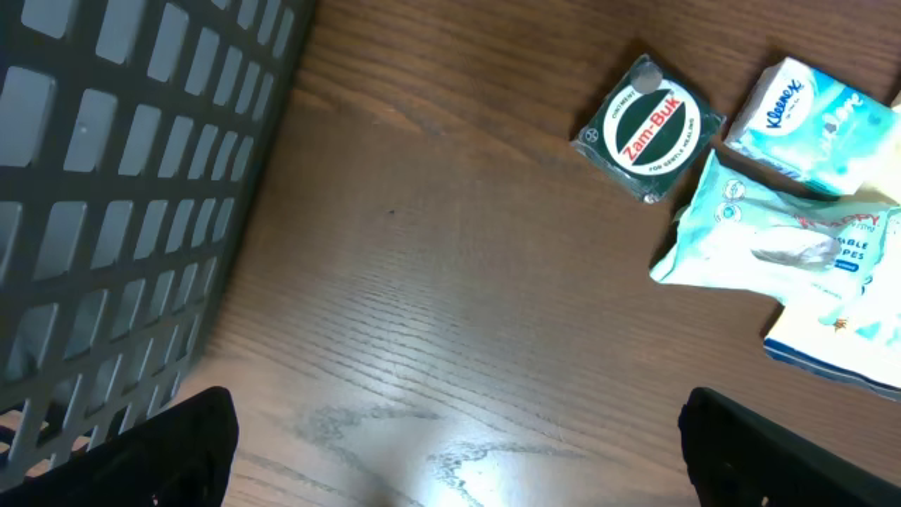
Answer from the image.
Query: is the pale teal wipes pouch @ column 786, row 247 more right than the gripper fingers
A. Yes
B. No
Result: A. Yes
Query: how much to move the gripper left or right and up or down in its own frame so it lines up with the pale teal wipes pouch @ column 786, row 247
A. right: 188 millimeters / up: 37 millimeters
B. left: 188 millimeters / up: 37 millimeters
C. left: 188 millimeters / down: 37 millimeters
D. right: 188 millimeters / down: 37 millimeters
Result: D. right: 188 millimeters / down: 37 millimeters
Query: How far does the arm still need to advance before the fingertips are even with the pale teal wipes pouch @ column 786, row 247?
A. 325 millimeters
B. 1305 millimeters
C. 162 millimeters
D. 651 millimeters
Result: C. 162 millimeters
